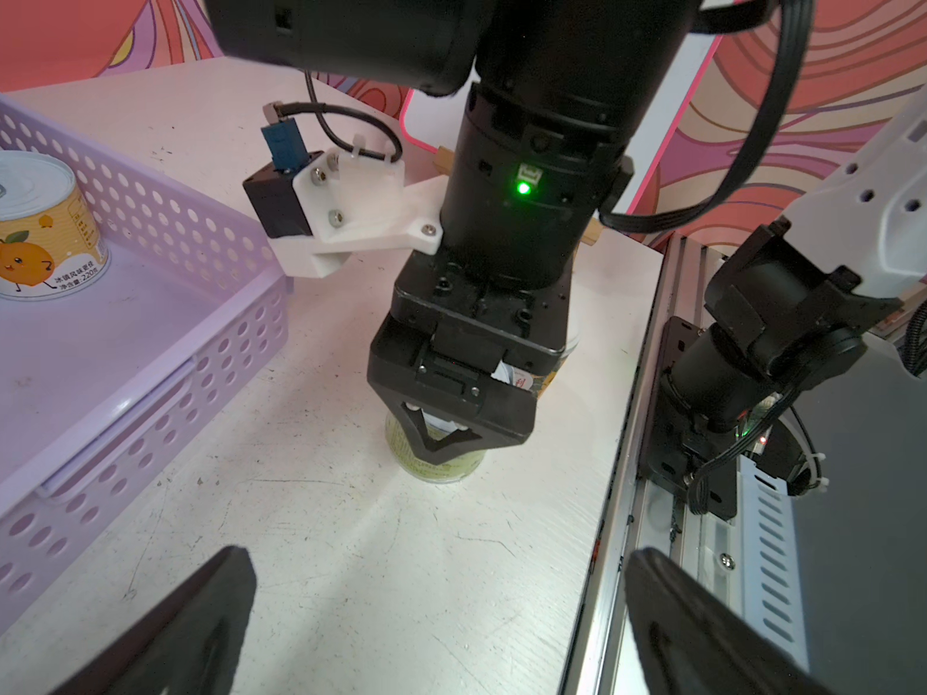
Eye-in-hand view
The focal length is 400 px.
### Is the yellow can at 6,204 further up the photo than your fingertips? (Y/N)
Y

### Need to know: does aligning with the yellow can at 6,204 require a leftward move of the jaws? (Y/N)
Y

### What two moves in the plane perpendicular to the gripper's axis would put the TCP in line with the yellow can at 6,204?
left: 26.5 cm, up: 5.1 cm

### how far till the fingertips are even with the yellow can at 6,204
around 19.1 cm

